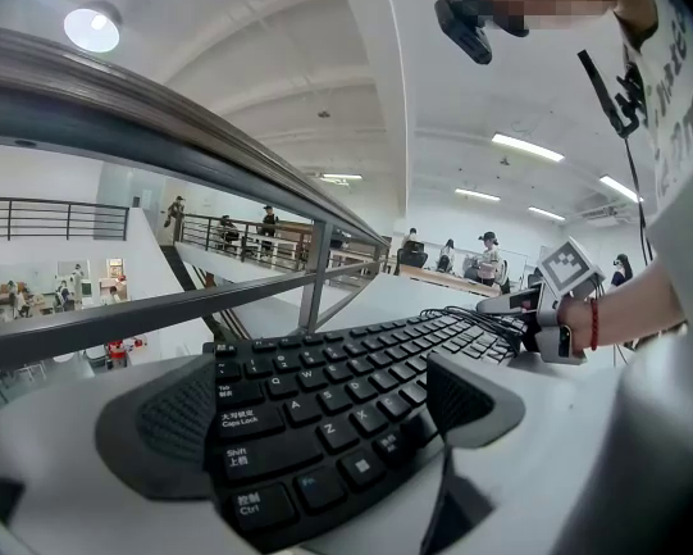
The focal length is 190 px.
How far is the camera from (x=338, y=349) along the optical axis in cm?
11.9

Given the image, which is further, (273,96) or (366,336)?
(273,96)

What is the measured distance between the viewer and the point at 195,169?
14.6cm

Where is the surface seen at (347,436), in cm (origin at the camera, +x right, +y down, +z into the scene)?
(0.2, 6.9, 7.2)

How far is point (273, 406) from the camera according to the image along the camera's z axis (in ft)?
0.254

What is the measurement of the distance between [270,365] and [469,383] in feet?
0.310

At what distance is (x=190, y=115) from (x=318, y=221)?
371mm

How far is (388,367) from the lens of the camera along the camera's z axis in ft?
0.385

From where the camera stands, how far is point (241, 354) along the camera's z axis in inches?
3.89

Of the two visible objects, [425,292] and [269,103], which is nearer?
[425,292]

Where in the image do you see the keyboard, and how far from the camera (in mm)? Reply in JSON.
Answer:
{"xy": [328, 417], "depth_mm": 80}

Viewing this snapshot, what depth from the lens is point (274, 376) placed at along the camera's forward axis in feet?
0.310

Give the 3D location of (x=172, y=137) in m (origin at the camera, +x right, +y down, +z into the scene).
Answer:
(-0.152, -0.124, 0.107)

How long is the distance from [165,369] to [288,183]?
308 millimetres

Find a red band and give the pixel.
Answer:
(595, 323)

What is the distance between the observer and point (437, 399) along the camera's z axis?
0.080 metres

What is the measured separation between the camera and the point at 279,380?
0.093 m

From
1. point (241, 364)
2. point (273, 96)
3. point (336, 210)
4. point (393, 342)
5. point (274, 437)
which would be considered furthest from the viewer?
point (273, 96)

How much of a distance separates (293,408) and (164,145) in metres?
0.224
